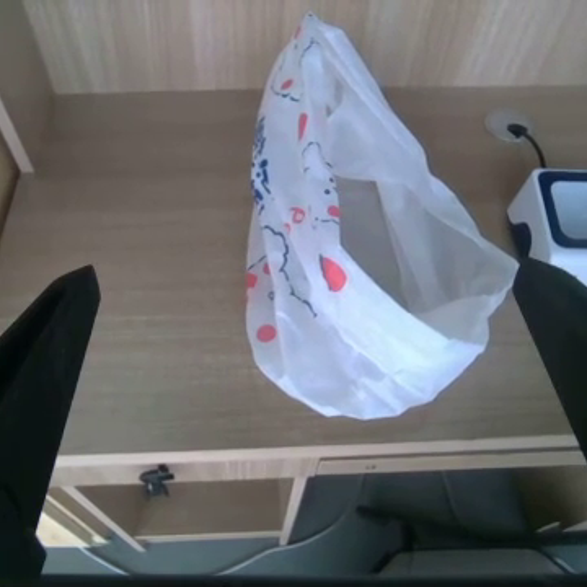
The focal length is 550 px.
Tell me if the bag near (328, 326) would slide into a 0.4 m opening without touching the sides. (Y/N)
Y
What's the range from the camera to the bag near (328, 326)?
Its depth is about 42.0 cm.
